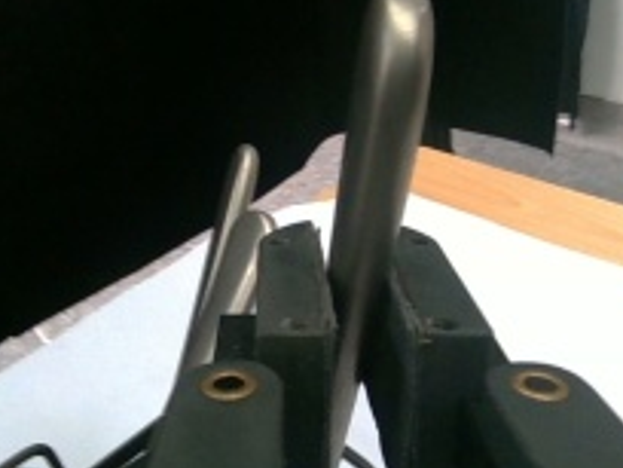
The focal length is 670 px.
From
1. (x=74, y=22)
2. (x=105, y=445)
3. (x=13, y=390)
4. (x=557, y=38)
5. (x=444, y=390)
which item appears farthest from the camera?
(x=557, y=38)

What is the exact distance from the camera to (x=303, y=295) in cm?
8.7

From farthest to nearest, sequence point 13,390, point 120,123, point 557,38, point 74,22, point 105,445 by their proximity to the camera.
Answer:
1. point 557,38
2. point 120,123
3. point 74,22
4. point 13,390
5. point 105,445

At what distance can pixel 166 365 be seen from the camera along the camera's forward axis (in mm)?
411

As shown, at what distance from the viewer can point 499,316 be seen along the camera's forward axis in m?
0.395

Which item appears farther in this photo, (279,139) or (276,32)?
(279,139)

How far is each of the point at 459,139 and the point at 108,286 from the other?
105.7 cm

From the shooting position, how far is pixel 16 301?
122.9cm

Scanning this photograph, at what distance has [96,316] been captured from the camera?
46.2cm

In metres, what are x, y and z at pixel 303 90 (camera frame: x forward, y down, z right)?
(1.531, -0.330, -0.019)

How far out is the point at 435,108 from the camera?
1610mm

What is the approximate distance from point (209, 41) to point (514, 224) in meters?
0.969

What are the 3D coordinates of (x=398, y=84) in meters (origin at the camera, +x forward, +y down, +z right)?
(0.079, -0.018, 0.010)

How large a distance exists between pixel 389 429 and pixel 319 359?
1.6cm

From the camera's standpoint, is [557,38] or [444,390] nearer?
[444,390]

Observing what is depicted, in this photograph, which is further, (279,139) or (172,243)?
(279,139)

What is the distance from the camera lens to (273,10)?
55.22 inches

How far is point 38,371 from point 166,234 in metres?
0.991

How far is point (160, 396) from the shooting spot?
15.36 inches

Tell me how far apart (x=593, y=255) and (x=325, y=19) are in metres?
1.168

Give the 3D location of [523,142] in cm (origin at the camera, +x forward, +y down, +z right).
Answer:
(151.1, -20.5, 47.4)

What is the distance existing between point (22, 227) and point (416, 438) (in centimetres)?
122.4

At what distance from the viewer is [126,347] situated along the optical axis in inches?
16.97
